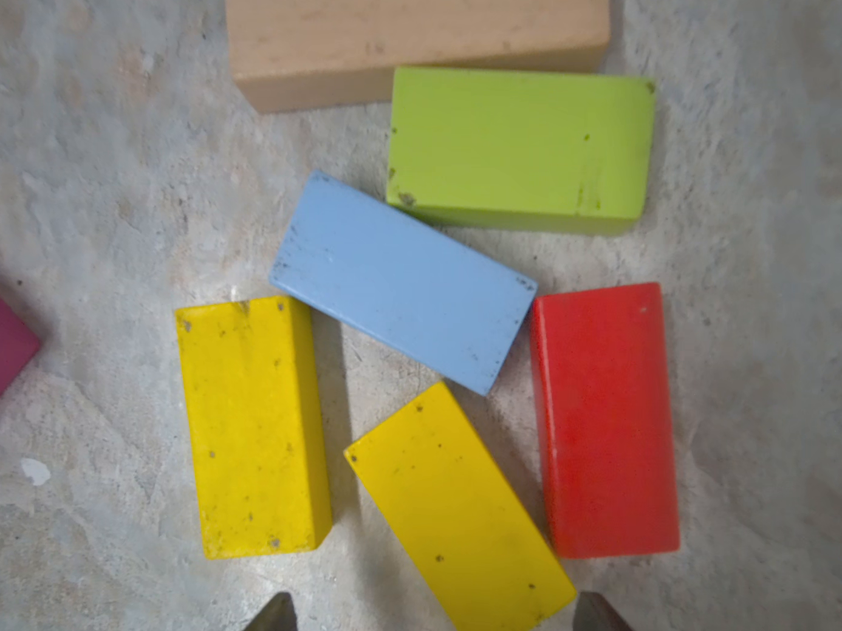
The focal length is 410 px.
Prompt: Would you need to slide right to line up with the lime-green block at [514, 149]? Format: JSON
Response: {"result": true}

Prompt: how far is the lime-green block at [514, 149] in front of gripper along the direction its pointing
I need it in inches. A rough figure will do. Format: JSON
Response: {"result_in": 2}

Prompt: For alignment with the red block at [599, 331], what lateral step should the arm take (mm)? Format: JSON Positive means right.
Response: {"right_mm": 38}

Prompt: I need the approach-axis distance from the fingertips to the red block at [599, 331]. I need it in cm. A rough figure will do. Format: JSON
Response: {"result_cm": 3}

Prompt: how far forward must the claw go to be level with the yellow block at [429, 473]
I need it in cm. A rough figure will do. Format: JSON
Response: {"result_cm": 2}

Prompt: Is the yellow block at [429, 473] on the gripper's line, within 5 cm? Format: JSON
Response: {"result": true}

